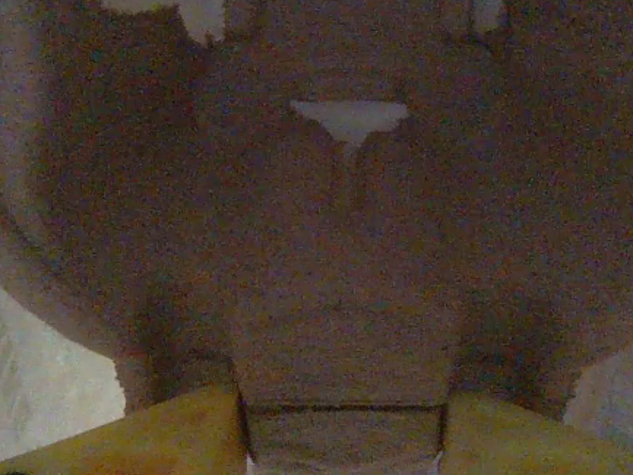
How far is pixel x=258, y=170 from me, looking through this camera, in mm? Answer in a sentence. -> Along the camera's viewing axis, pixel x=258, y=170 is 97 mm out.
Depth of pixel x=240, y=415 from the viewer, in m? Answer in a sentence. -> Along the camera's viewing axis, pixel x=240, y=415 is 0.086 m out.
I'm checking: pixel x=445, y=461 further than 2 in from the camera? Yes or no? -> Yes.
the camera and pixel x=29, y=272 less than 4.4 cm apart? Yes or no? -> No.
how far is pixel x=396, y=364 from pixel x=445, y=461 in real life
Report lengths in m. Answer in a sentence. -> A straight line from pixel x=445, y=461 to pixel x=396, y=364 would be 0.015 m long.
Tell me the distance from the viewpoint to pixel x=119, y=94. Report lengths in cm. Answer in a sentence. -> In camera coordinates, pixel x=119, y=94 has a depth of 9.1 cm.
